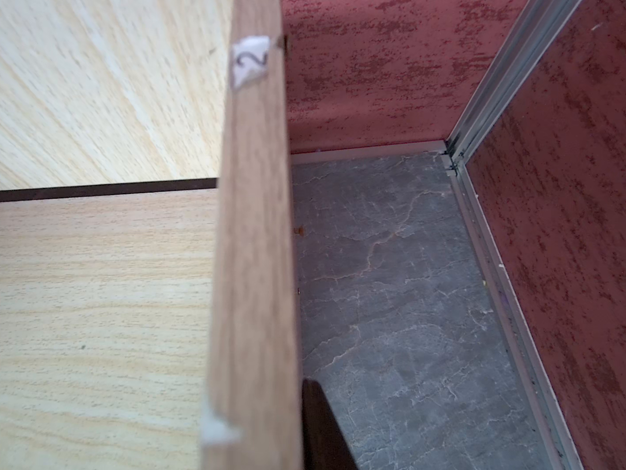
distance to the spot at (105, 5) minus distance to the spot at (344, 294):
-334 mm
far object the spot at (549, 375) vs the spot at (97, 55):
the spot at (549, 375)
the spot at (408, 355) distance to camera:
383 mm
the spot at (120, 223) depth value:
162 mm
